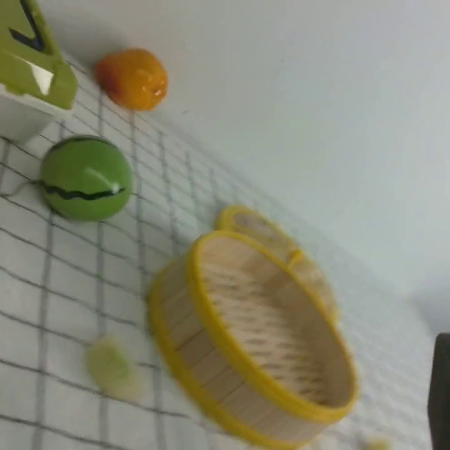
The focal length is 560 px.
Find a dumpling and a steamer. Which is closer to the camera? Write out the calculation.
Dumpling: at (113, 369), depth ≈ 42.5 cm
Steamer: at (197, 369), depth ≈ 46.9 cm
Comparison: 42.5 < 46.9
Closer: dumpling
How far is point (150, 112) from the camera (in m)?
0.793
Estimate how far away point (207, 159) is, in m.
0.838
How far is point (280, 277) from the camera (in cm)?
65.6
